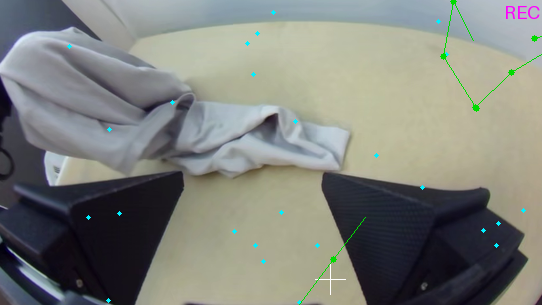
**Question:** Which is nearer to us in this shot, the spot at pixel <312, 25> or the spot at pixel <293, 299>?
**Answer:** The spot at pixel <293, 299>

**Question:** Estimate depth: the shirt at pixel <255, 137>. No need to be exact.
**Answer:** Approx. 278 mm

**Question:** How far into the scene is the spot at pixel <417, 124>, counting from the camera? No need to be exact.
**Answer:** Approx. 241 mm

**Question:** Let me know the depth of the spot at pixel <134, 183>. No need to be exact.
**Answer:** Approx. 66 mm

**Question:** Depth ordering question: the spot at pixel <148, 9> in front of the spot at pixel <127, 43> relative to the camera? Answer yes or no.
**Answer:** Yes

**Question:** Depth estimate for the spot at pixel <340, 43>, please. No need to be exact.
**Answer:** Approx. 327 mm

